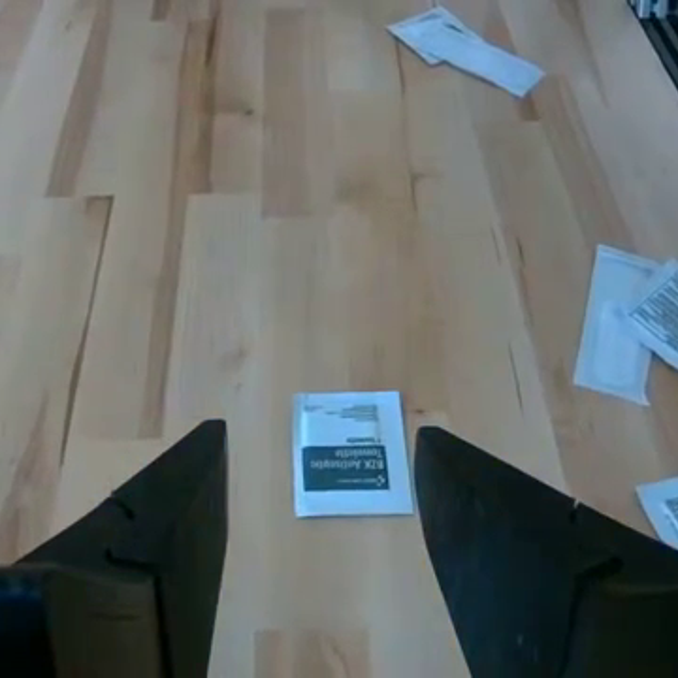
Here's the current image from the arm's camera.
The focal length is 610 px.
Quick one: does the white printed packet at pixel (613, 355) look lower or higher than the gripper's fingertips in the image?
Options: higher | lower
higher
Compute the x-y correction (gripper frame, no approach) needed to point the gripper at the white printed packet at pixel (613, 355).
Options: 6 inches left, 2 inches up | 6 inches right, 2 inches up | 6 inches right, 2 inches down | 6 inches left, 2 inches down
6 inches right, 2 inches down
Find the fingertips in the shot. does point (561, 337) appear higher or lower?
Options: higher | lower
higher
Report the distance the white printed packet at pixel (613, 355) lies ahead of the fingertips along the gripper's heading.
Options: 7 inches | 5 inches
7 inches
